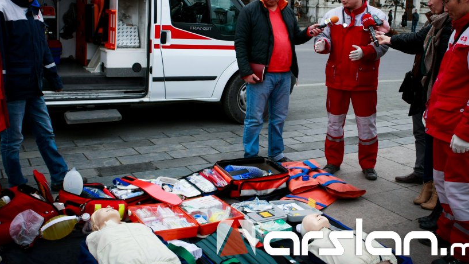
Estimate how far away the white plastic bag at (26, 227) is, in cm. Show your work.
Edge pixels: (35, 212), (15, 243)
Physical size ≈ 25.9 cm
Apparent size = sqrt((35 - 15)^2 + (243 - 212)^2) = 37 px
Focal length ≈ 490 px
Depth = focal length * physical size / apparent size = 490 * 25.9 / 37 = 343.0 cm
